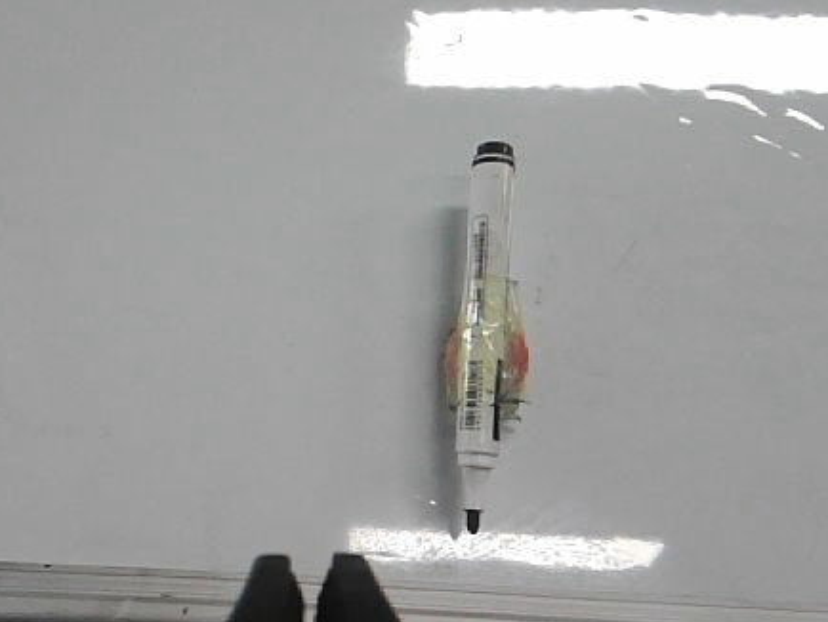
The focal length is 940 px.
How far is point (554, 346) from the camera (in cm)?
34.6
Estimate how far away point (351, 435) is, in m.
0.334
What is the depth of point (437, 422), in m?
0.336
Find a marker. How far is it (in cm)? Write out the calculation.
Pixel: (493, 174)
Opposite edges: (471, 533), (495, 142)
Size in pixels = √((495 − 471)² + (533 − 142)²) = 392 px
Physical size ≈ 13.7 cm
Distance = focal length × physical size / size in pixels = 940 × 13.7 / 392 = 32.9 cm
